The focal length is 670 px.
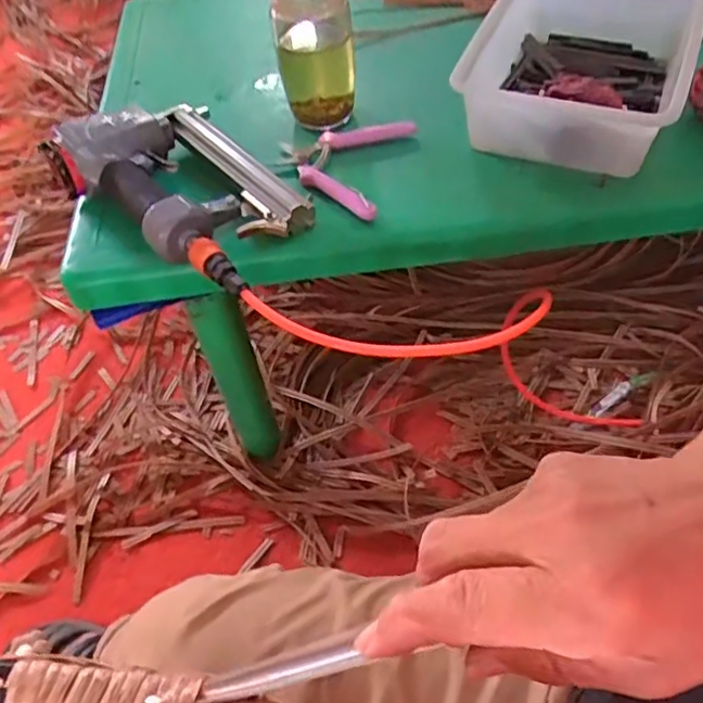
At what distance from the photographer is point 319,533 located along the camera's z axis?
95.3cm

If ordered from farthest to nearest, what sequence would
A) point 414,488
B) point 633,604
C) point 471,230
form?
1. point 414,488
2. point 471,230
3. point 633,604

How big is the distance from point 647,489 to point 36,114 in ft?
5.953

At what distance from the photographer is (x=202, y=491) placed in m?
1.000

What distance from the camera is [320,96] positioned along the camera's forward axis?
0.723 meters

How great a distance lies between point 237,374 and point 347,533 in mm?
264

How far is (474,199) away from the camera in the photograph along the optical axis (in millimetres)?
644

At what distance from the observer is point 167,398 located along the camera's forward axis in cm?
112.5

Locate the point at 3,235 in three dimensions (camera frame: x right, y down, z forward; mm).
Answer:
(-740, -246, 1437)

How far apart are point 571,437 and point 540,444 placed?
47 mm

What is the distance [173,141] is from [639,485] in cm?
59.2

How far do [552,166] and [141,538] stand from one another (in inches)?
29.27

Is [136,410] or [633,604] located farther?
[136,410]

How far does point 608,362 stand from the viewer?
1142 mm

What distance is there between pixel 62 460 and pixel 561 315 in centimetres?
88.3

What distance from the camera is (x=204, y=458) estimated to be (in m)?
1.033

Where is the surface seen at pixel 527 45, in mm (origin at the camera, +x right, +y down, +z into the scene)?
(238, -414, 900)

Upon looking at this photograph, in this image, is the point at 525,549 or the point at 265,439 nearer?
the point at 525,549

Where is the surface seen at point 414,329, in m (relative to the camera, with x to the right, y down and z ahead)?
(0.114, -0.040, 1.196)

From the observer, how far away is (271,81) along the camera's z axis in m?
0.773

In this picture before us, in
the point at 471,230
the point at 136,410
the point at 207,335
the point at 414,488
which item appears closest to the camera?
the point at 471,230

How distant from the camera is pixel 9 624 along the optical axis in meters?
0.906

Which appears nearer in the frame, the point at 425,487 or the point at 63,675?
the point at 63,675
